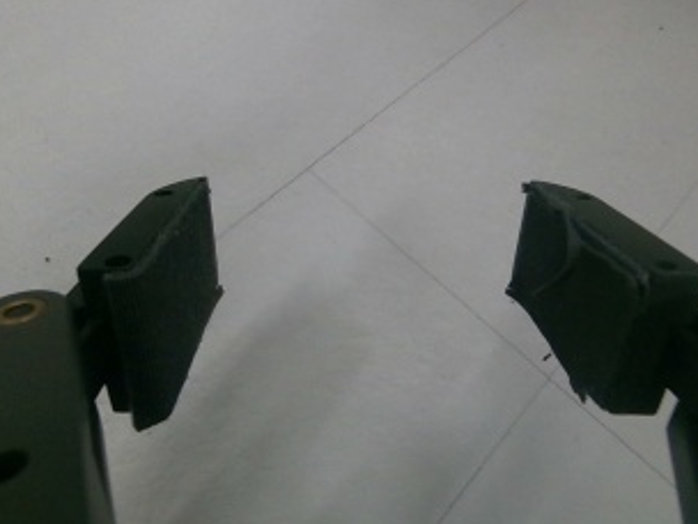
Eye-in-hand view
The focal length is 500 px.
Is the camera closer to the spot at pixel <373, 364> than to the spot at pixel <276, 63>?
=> Yes.
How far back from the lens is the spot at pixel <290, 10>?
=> Around 7.4 inches.
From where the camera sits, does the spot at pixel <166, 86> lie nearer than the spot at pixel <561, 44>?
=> Yes.
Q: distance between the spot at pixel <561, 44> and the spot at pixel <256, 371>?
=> Around 6.5 inches.
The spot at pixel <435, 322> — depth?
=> Around 5.5 inches.
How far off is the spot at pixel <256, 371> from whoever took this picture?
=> Around 5.0 inches.
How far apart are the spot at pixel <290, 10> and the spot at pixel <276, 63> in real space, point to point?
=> Around 1.1 inches.
